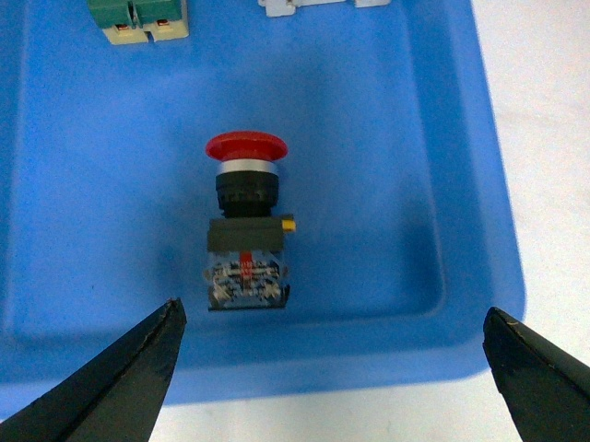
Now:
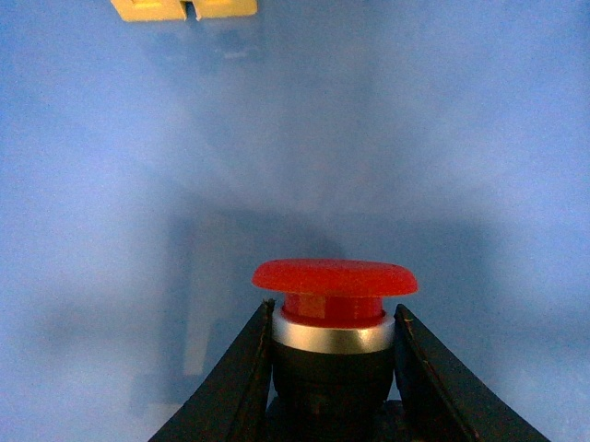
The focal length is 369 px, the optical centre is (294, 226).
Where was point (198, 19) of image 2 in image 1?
[155, 41]
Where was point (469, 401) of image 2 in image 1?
on the gripper
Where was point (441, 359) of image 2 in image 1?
on the gripper
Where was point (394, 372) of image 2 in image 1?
on the gripper
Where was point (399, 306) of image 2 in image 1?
on the gripper
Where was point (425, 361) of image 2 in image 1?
on the gripper
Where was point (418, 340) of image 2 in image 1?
on the gripper
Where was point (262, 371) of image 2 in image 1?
on the gripper
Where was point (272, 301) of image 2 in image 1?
on the gripper
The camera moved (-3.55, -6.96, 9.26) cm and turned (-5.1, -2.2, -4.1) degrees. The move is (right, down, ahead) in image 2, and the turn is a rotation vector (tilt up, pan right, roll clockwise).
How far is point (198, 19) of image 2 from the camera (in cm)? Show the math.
In image 1: (155, 41)
Lens distortion: small
Without the rotation = (155, 41) rotated by (5.1, 2.2, 4.1) degrees = (179, -9)
Parallax in y = -9 - 19 = -28 px
Pixels from centre = -9 - 226 = -235 px
Depth = (focal length · move down - pixels from centre · move ahead) / parallax = (369 · (-6.96) - (-235) · 9.26) / (-28) = (-2568.24 - (-2176.1)) / (-28) = -392.14 / (-28) = 14.0 cm
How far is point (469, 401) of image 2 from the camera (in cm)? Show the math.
In image 1: it moves with the camera, so can't triangulate
Depth ≈ 6.6 cm
